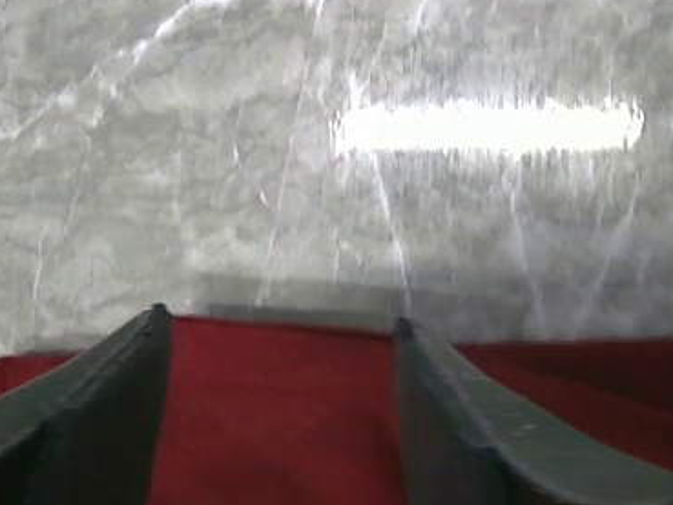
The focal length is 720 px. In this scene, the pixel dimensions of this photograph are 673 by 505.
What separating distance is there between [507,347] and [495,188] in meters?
0.04

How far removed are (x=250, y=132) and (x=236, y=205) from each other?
0.02m

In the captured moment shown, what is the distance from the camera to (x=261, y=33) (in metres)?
0.20

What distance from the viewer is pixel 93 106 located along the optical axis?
9.12 inches

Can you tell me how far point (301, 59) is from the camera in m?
0.20

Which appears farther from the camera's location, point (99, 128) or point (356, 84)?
point (99, 128)

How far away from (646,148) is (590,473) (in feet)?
0.37

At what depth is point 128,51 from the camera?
0.22 metres

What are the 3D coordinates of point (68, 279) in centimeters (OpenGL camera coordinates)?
(-9.5, -1.0, -24.8)

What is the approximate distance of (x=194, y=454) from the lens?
0.22 m

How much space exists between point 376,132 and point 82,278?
12.0cm

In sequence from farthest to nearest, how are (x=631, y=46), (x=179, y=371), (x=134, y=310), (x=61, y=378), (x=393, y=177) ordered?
(x=134, y=310) → (x=179, y=371) → (x=393, y=177) → (x=631, y=46) → (x=61, y=378)

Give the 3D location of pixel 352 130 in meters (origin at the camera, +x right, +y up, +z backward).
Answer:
(0.004, 0.033, -0.194)

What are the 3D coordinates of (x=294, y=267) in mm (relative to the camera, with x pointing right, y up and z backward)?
(-12, -4, -208)

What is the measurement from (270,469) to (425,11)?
0.13 m

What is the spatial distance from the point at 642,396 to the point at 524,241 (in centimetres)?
4.5

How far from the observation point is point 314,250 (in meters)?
0.20

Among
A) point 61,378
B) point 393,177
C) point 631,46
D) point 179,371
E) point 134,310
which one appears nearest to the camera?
point 61,378

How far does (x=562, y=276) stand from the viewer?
6.94 inches

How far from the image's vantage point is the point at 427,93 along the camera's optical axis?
0.18m

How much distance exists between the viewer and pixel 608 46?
0.16m

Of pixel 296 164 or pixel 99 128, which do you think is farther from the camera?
pixel 99 128
